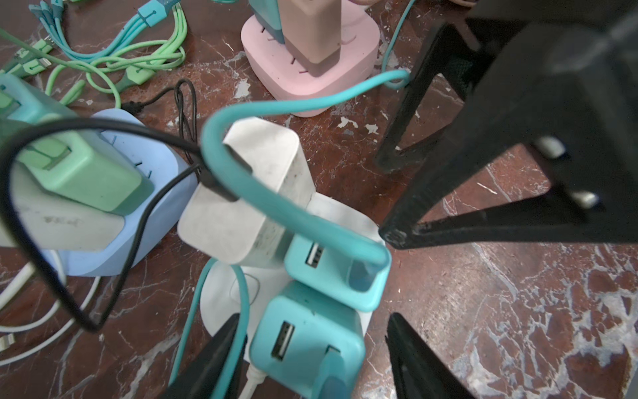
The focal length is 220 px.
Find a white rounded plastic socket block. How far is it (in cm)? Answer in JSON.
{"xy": [222, 227], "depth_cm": 8.3}
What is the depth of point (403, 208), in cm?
9.0
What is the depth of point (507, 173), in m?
0.17
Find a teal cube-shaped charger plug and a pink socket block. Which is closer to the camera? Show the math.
Teal cube-shaped charger plug: pixel (309, 330), depth ≈ 8.2 cm
Pink socket block: pixel (289, 82), depth ≈ 17.2 cm
Depths: 8.2 < 17.2
Answer: teal cube-shaped charger plug
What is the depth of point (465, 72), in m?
0.12
